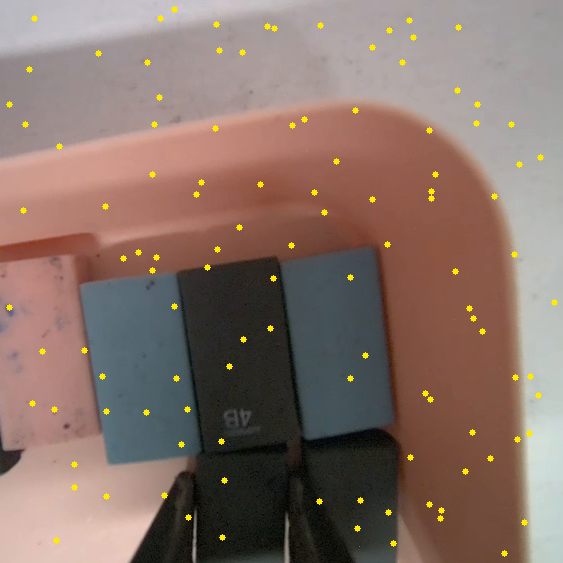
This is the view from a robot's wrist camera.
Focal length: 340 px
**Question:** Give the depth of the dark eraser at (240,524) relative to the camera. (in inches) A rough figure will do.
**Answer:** I'd estimate 3in.

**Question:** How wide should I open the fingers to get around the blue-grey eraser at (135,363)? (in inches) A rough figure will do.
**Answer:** I'd say 1in.

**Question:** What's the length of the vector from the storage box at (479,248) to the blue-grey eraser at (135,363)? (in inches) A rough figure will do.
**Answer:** Somewhere around 3in.

